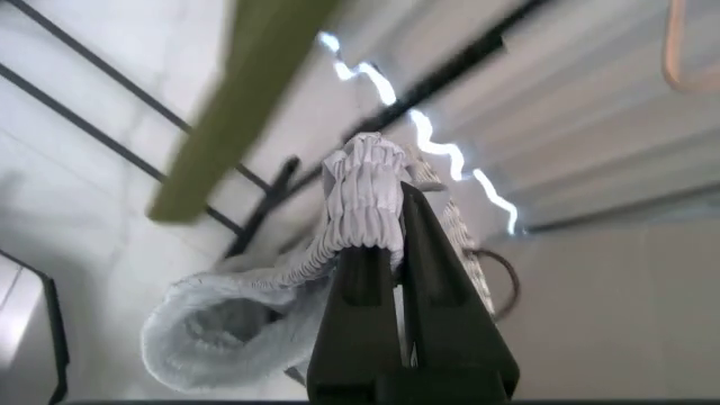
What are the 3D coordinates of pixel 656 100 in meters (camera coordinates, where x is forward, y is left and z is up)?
(1.038, -0.870, 0.295)

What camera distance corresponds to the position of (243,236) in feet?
2.965

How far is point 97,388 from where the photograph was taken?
686 mm

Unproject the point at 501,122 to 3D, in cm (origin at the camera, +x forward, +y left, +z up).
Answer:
(129.3, -51.5, 28.7)

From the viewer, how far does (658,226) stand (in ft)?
3.547

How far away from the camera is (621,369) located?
91.9cm

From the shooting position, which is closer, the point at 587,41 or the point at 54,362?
the point at 54,362

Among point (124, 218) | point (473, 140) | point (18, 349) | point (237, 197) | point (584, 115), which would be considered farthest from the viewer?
point (473, 140)

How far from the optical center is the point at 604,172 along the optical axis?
4.300 feet

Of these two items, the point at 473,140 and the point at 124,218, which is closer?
the point at 124,218

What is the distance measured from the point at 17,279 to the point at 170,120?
44.9 centimetres

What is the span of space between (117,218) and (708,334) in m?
1.379

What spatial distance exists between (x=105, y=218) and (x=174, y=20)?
0.576 meters

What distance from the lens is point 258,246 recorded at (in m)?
0.929

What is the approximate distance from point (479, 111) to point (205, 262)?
40.06 inches

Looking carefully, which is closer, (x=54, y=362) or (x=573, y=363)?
(x=54, y=362)

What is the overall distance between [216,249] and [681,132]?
1.389 metres

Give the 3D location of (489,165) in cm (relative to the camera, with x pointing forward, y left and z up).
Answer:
(150.5, -55.1, 15.2)

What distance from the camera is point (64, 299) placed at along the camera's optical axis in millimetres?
693

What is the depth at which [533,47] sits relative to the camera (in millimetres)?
1037

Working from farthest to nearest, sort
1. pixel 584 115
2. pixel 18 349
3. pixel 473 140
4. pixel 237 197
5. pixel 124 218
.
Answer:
pixel 473 140 → pixel 584 115 → pixel 237 197 → pixel 124 218 → pixel 18 349

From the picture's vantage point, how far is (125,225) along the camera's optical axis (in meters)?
0.782

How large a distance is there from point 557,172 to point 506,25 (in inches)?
46.16
